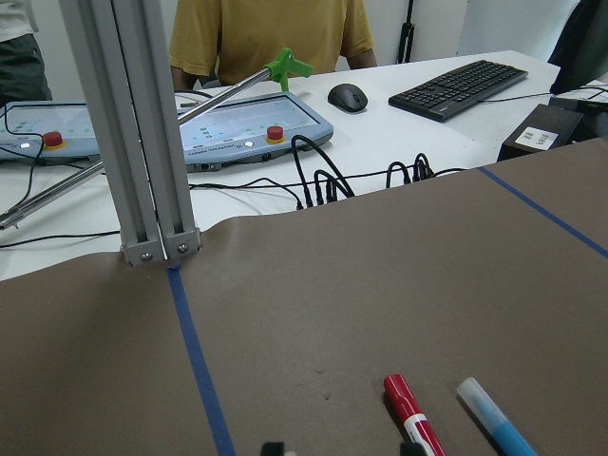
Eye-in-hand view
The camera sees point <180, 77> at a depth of 114 centimetres.
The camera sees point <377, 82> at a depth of 111 centimetres.
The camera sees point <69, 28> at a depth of 29 centimetres.
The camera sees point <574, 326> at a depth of 36 centimetres.
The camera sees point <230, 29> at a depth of 108 centimetres.
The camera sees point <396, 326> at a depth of 36 centimetres.
